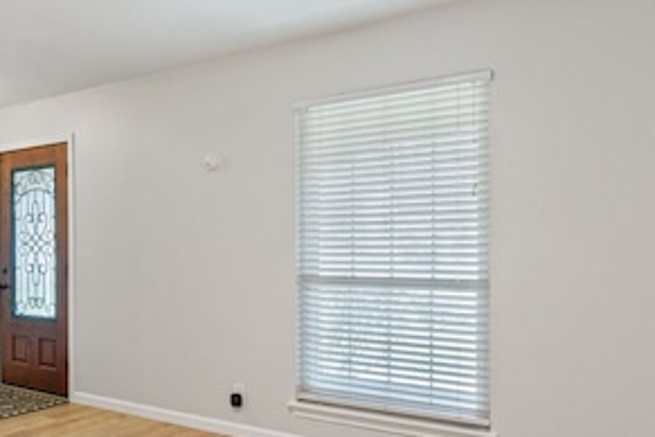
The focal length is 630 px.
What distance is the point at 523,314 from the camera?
339 cm

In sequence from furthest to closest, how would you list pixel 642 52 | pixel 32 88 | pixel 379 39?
pixel 32 88
pixel 379 39
pixel 642 52

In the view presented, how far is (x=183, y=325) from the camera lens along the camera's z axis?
14.4 feet

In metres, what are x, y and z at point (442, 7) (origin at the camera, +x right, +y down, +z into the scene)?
(0.59, -1.13, 3.62)

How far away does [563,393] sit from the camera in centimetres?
329

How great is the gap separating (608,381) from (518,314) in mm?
489

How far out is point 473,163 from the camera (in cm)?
352

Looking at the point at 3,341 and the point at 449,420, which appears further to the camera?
the point at 3,341

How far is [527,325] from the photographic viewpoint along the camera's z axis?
337 cm

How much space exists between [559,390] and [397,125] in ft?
5.32

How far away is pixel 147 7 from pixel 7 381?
12.8ft

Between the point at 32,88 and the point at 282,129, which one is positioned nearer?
the point at 282,129

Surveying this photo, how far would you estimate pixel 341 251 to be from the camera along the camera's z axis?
3.87 meters

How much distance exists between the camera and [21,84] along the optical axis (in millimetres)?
4687

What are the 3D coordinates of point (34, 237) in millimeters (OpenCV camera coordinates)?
(-2617, 170, 5212)

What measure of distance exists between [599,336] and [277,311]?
180 centimetres

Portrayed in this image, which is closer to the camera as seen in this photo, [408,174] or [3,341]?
[408,174]

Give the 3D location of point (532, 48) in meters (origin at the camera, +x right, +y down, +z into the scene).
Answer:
(0.98, -0.84, 3.40)

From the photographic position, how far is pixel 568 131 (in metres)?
3.32

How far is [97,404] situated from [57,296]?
1005 mm

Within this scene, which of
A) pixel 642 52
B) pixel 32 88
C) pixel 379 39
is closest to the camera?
pixel 642 52

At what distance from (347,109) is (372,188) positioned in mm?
508

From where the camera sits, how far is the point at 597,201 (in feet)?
10.7
